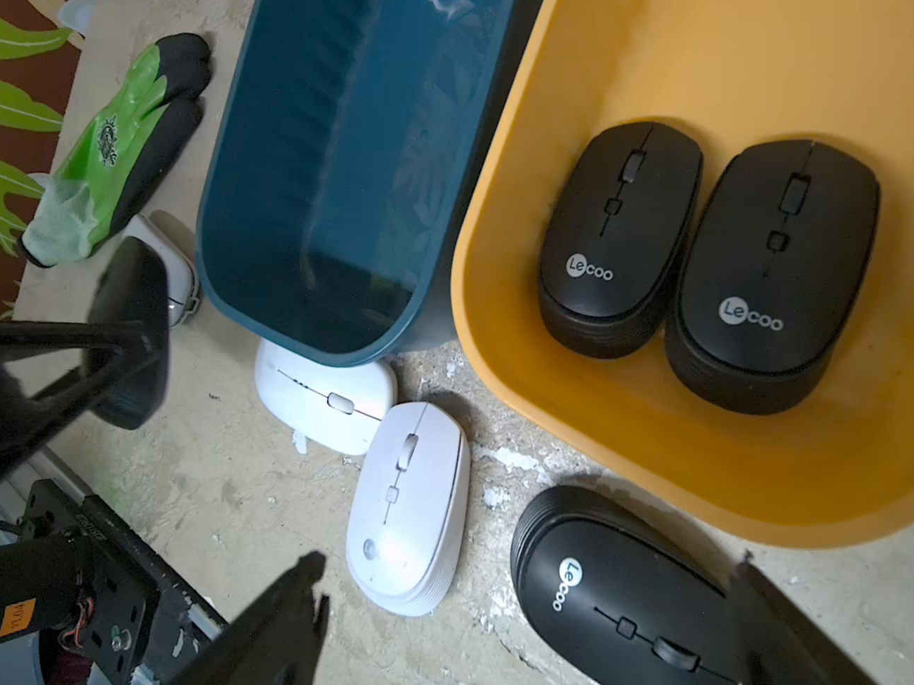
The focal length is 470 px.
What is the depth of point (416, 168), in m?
0.278
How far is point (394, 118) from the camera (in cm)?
29.0
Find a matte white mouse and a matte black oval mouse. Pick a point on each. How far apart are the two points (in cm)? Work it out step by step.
Matte white mouse: at (403, 537), depth ≈ 22.5 cm
Matte black oval mouse: at (619, 601), depth ≈ 18.4 cm
Gap in the image plane ≈ 9.4 cm
Depth gap = 22.5 - 18.4 = 4.1 cm
Distance = sqrt(gap in the image plane^2 + depth gap^2) = sqrt(9.4^2 + 4.1^2) = 10.3 cm
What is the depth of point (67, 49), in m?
0.527
